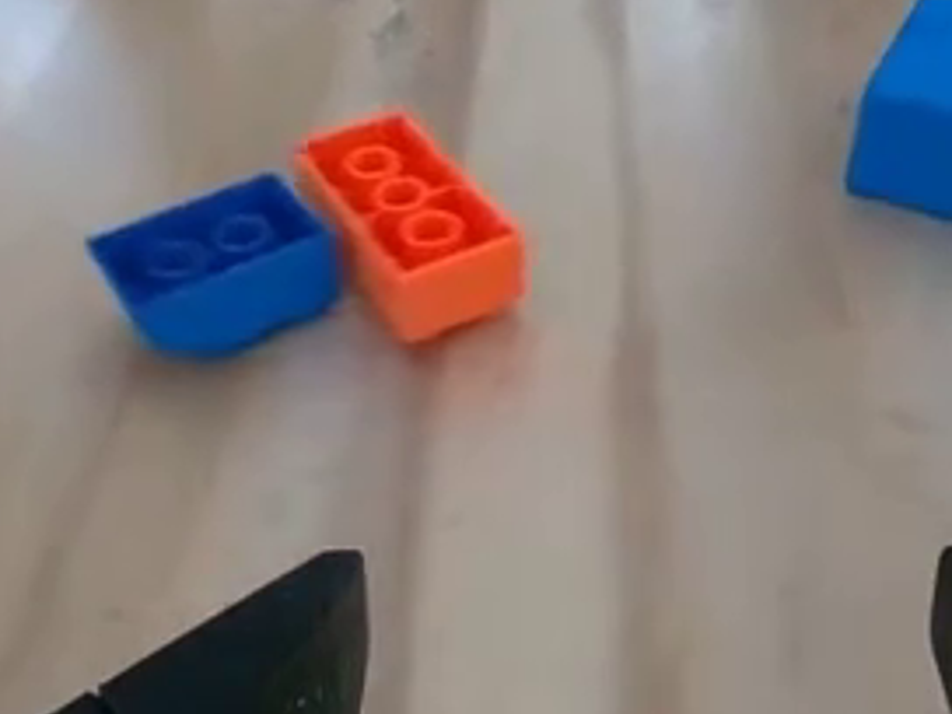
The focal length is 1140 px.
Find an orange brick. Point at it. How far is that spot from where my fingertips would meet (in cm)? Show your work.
Where the fingertips would meet: at (647, 596), depth ≈ 10.9 cm
Orange brick: at (435, 239), depth ≈ 26.8 cm
Forward = object depth - fingertip depth = 26.8 - 10.9 = 15.9 cm
Right of the fingertips ≈ -3.4 cm
Down from the fingertips ≈ -5.7 cm
Total distance = √(forward² + right² + down²) = √(15.9² + (-3.4)² + (-5.7)²) = 17.2 cm
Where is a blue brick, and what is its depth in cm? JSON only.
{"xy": [225, 271], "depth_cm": 25.9}
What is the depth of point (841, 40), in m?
0.365
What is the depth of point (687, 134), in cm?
32.7
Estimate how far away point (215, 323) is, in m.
0.254
